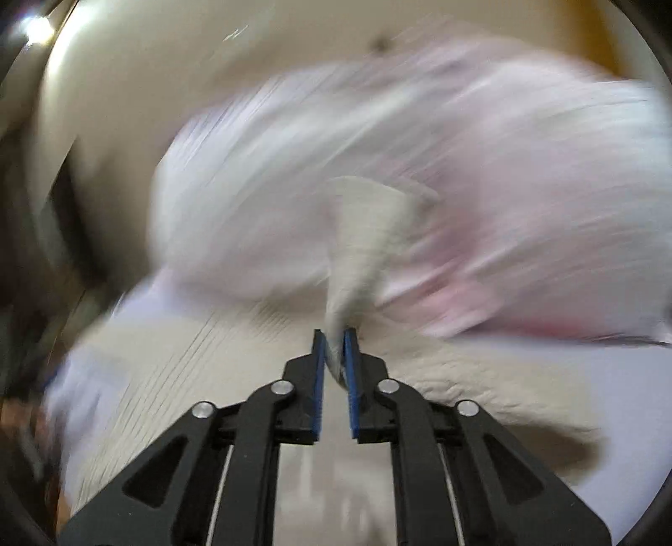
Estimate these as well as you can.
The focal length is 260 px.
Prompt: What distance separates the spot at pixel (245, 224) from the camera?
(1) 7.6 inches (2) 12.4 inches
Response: 2

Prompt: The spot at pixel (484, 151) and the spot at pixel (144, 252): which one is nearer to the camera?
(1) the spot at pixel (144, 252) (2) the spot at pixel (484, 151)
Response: 2

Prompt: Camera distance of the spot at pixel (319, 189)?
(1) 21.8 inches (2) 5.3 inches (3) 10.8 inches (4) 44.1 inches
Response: 3

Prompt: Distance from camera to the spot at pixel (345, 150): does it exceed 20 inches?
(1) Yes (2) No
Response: 2

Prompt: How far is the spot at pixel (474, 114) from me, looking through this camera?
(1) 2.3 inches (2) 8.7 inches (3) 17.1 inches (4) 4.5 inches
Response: 2

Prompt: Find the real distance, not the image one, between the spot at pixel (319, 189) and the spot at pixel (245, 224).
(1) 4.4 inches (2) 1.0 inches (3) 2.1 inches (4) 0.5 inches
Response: 1

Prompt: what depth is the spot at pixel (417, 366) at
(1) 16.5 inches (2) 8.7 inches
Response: 2

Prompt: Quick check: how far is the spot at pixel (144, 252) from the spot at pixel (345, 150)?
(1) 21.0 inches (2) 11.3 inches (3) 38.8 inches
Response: 3

